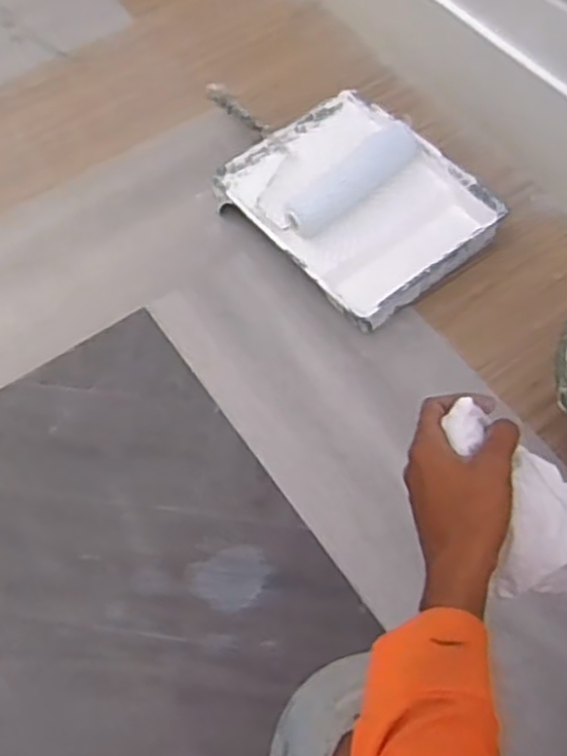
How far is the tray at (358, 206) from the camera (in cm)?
116.2
